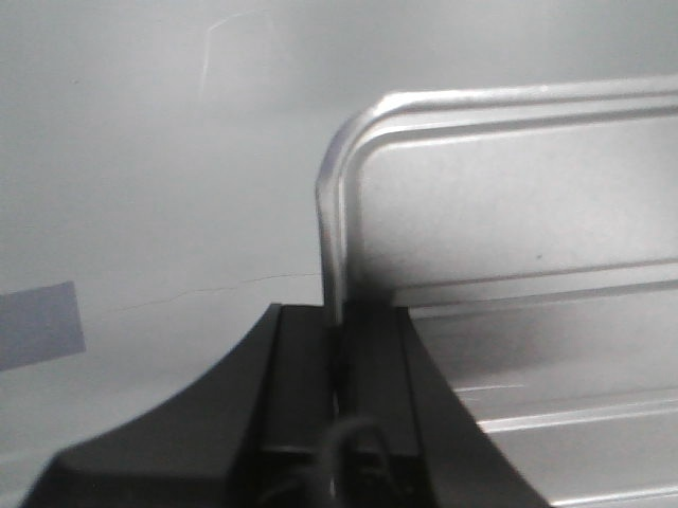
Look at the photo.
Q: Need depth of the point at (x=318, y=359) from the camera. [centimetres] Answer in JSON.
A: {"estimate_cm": 9.8}
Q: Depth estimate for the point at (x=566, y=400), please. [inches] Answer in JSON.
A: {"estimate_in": 5.9}
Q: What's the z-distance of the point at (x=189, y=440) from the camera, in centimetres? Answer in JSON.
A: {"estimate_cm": 6.3}
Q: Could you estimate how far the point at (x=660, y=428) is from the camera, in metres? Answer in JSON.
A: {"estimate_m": 0.164}
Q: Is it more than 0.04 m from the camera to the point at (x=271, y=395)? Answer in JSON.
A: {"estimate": true}
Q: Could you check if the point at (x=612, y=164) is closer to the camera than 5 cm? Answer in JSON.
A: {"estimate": false}
